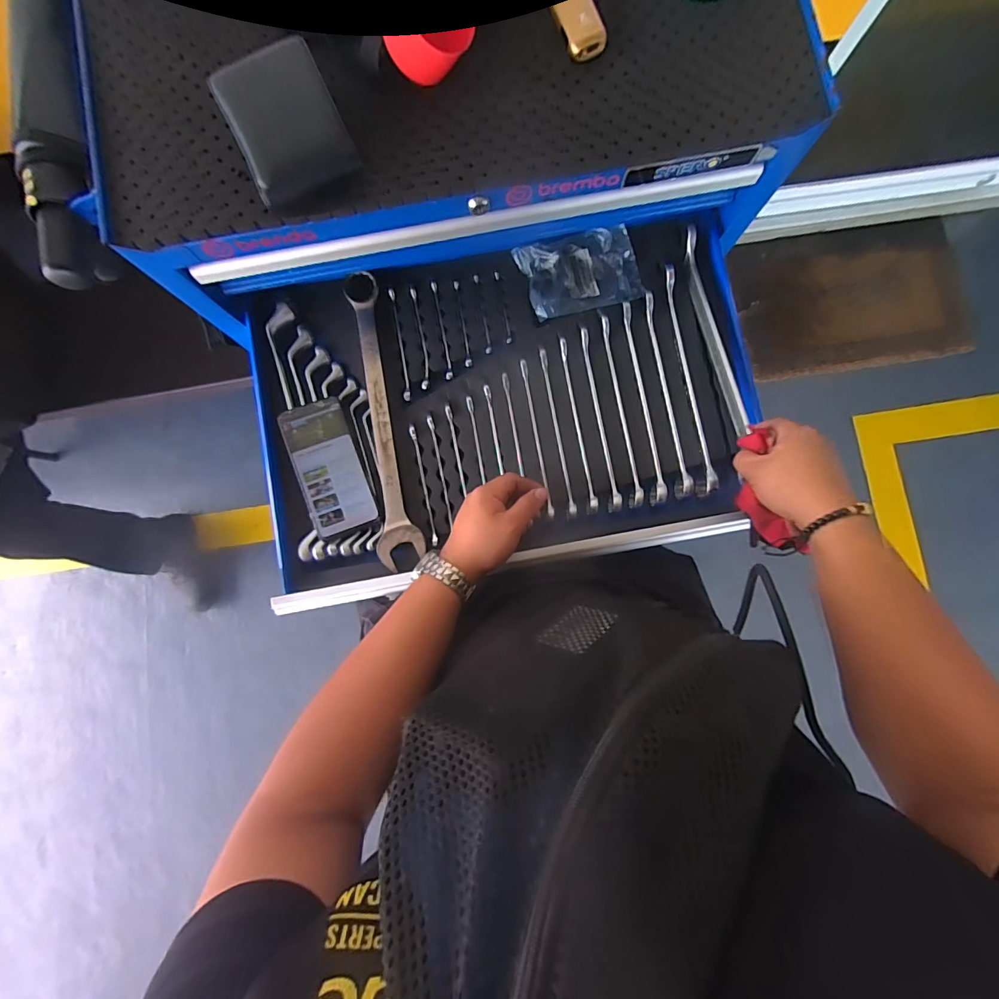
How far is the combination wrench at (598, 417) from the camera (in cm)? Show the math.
Opposite edges: (585, 326), (617, 509)
True span parallel to the image plane: about 22.4 cm
Span in the image = sqrt((617 - 585)^2 + (509 - 326)^2) = 186 px
Focal length: about 450 px
Depth = focal length * true span / span in the image = 450 * 22.4 / 186 = 54.2 cm
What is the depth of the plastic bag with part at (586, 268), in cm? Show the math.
Opposite edges: (527, 287), (636, 260)
True span parallel to the image plane: about 13.8 cm
Span in the image = sqrt((636 - 527)^2 + (287 - 260)^2) = 112 px
Depth = focal length * true span / span in the image = 450 * 13.8 / 112 = 55.4 cm
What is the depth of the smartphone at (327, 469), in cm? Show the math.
Opposite edges: (307, 404), (351, 530)
True span parallel to the image plane: about 16.0 cm
Span in the image = sqrt((351 - 307)^2 + (530 - 404)^2) = 133 px
Depth = focal length * true span / span in the image = 450 * 16.0 / 133 = 54.1 cm
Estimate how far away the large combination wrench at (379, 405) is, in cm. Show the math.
Opposite edges: (360, 273), (396, 572)
True span parallel to the image plane: about 36.4 cm
Span in the image = sqrt((396 - 360)^2 + (572 - 273)^2) = 301 px
Depth = focal length * true span / span in the image = 450 * 36.4 / 301 = 54.4 cm
